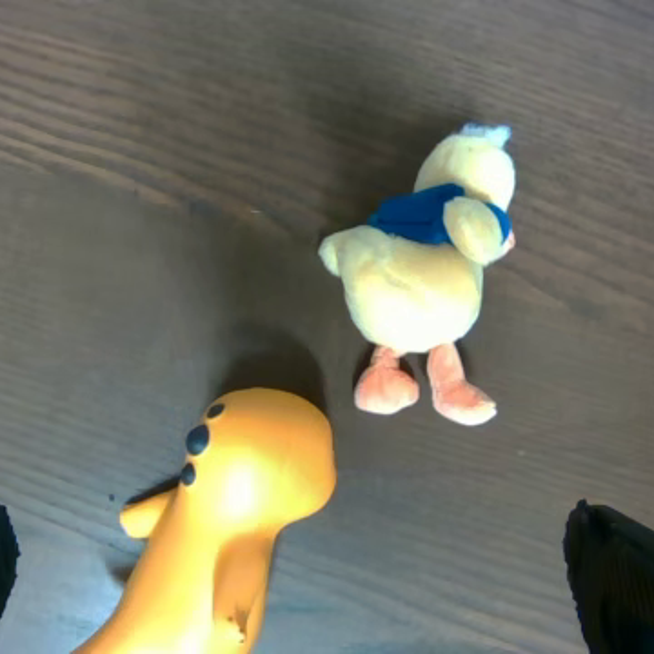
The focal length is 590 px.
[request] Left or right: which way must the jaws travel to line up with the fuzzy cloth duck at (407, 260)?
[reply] Right, as far as I can tell.
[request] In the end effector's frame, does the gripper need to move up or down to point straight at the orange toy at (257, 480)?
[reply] It's down.
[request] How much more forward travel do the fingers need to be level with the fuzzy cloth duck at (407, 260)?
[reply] Looks like 17.6 centimeters.
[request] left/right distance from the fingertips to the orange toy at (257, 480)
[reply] It's 1.1 centimeters to the left.
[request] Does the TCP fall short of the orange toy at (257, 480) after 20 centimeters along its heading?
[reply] No
